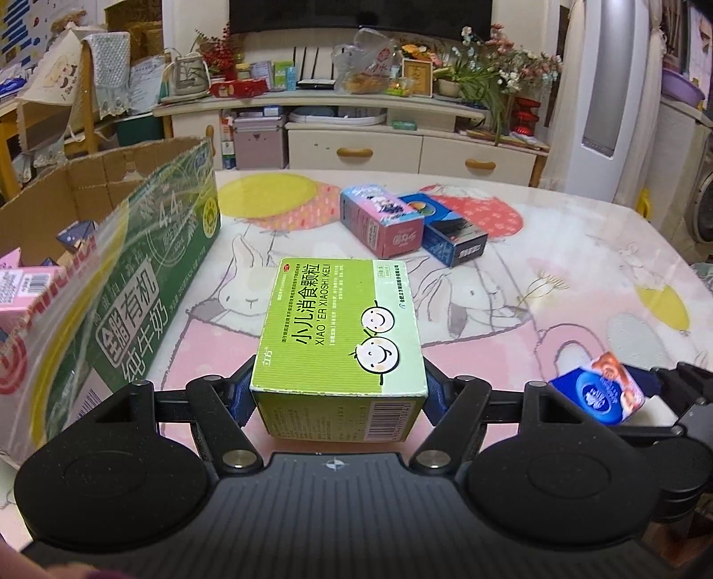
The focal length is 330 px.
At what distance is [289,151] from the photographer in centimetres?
119.1

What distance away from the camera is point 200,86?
1.122 metres

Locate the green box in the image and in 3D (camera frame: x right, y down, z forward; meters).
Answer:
(343, 330), at (0.002, 0.018, 0.126)

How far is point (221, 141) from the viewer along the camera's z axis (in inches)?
46.61

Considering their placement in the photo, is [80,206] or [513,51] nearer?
[80,206]

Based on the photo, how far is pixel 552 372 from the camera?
19.1cm

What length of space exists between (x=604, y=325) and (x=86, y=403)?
36.9 cm

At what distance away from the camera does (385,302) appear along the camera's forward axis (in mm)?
135

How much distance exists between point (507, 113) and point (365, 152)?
0.651m

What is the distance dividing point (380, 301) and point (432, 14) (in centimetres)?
147.1

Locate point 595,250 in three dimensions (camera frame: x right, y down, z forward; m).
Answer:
(0.311, -0.038, 0.315)

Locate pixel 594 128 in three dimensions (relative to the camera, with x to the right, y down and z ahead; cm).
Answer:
(105.5, -63.4, 95.9)

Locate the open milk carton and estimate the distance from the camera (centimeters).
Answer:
(147, 250), 18.2 centimeters

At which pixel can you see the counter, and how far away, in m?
(557, 250), 0.310 m

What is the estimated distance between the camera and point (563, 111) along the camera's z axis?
3.278 ft

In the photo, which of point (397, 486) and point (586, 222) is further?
point (586, 222)

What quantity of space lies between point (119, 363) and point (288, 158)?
1216 mm

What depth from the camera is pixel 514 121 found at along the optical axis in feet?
4.069

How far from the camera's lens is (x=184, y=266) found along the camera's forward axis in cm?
24.1

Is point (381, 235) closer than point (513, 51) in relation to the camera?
Yes
